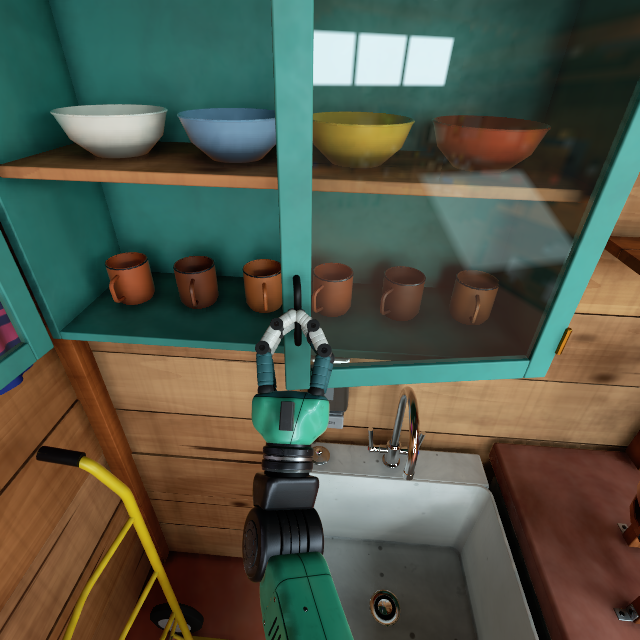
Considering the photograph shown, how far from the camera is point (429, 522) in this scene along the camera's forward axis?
1210 mm

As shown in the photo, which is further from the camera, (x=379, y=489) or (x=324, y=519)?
(x=324, y=519)

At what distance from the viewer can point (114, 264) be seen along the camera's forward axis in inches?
31.54

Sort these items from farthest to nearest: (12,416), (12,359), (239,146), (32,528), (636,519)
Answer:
(32,528)
(12,416)
(636,519)
(12,359)
(239,146)

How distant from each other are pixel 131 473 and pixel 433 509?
1.039 meters

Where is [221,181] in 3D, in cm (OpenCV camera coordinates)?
(-14.2, -19.9, 55.5)

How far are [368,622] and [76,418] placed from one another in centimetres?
103.0

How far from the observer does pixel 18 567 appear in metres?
0.960

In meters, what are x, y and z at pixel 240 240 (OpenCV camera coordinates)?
(-0.179, -0.179, 0.865)

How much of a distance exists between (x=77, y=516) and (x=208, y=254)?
94.1 cm

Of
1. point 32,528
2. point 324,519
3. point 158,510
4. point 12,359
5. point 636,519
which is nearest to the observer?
point 12,359

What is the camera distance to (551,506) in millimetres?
1011

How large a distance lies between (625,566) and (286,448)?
978 mm

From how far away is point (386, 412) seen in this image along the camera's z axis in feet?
3.809

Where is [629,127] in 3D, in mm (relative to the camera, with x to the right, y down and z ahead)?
(357, -222, 445)

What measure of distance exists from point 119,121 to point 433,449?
46.43 inches

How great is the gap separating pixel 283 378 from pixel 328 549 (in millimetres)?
607

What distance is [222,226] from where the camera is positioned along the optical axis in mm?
850

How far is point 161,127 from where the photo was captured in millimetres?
636

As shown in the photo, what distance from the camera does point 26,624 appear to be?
3.287ft

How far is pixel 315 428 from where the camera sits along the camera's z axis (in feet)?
1.455

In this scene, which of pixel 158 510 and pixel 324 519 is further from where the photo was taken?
pixel 158 510
